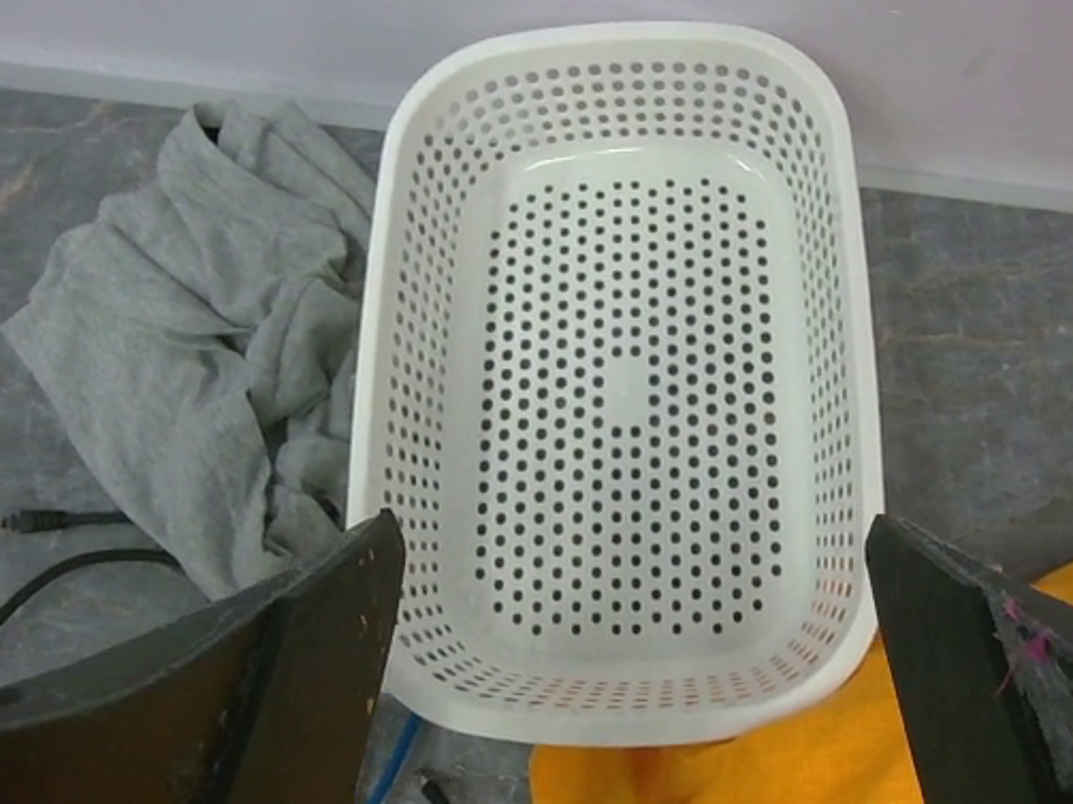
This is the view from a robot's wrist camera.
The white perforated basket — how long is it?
362 mm.
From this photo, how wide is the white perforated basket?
246 mm.
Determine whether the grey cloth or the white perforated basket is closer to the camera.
The white perforated basket.
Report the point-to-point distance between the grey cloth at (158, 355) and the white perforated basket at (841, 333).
387 mm.
